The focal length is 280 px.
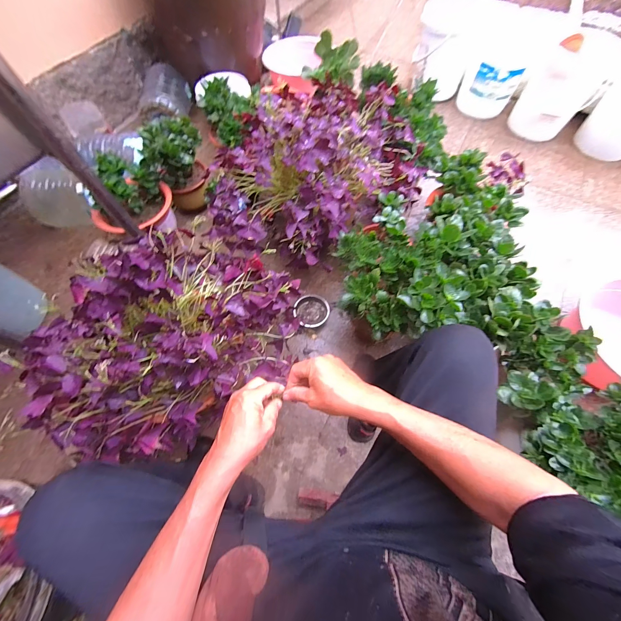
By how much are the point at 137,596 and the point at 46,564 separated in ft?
0.61

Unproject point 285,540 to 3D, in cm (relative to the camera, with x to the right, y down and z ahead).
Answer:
(-3.5, 32.2, 38.7)

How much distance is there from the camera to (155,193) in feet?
3.41

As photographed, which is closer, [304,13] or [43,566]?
[43,566]

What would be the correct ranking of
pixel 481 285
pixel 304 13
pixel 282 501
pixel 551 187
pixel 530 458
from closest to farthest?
1. pixel 530 458
2. pixel 481 285
3. pixel 282 501
4. pixel 551 187
5. pixel 304 13

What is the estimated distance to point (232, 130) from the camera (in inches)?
44.75

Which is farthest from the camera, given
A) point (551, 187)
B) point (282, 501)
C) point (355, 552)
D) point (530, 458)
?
point (551, 187)

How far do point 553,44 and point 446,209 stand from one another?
1265 mm

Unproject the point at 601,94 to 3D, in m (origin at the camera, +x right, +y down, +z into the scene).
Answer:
(1.427, -1.056, 1.347)

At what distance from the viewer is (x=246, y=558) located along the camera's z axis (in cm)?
35.1

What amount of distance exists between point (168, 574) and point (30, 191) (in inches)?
54.75

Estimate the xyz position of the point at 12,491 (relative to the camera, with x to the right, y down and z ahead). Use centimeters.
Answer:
(-53.2, 32.4, 49.1)

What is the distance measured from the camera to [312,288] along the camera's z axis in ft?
3.51

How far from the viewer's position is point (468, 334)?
45.3 centimetres

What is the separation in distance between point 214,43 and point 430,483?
72.76 inches

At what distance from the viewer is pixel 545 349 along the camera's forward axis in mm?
728

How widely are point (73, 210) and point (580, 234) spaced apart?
224.6 cm

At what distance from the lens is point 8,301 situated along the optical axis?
34.60 inches

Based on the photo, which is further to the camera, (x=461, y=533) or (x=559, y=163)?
(x=559, y=163)

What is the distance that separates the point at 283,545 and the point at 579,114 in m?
2.25

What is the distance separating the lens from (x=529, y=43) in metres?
1.33

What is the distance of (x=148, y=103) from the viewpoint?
1.28 m

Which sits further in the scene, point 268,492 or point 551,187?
point 551,187
